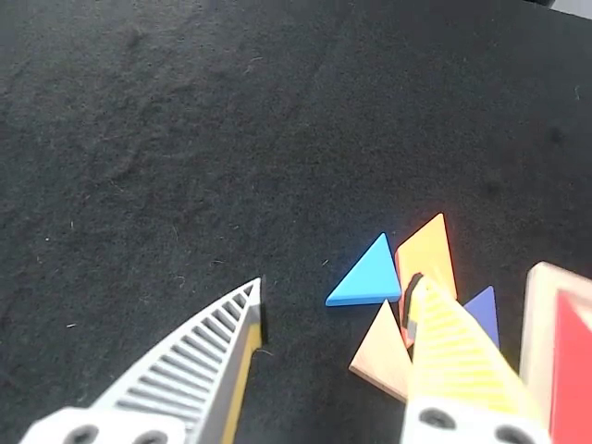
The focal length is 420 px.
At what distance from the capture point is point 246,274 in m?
0.197

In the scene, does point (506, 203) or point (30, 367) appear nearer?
point (30, 367)

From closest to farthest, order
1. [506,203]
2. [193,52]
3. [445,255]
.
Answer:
[445,255] < [506,203] < [193,52]

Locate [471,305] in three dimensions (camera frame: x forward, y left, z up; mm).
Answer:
(198, -87, -41)

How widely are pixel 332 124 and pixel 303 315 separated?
12.2 centimetres

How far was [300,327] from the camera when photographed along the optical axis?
0.186m

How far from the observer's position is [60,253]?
0.195 m

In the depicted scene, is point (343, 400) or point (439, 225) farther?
point (439, 225)

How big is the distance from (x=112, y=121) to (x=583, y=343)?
0.865ft

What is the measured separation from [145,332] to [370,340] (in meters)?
0.095

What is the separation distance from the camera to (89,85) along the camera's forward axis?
254mm

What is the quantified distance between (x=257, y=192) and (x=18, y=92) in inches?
6.09

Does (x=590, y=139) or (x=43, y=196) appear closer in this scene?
(x=43, y=196)

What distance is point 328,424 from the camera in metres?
0.166

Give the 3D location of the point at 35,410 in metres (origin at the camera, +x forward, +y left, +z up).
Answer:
(0.160, 0.095, -0.073)

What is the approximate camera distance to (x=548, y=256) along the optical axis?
21.8 cm

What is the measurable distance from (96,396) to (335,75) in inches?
8.91

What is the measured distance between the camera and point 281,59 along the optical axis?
0.284 meters

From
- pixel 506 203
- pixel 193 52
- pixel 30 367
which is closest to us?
pixel 30 367

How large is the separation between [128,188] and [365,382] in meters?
0.148

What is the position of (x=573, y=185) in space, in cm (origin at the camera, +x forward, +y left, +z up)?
(24.5, -16.7, 1.8)

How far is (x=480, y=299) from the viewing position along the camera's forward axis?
0.201 meters

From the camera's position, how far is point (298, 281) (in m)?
0.197
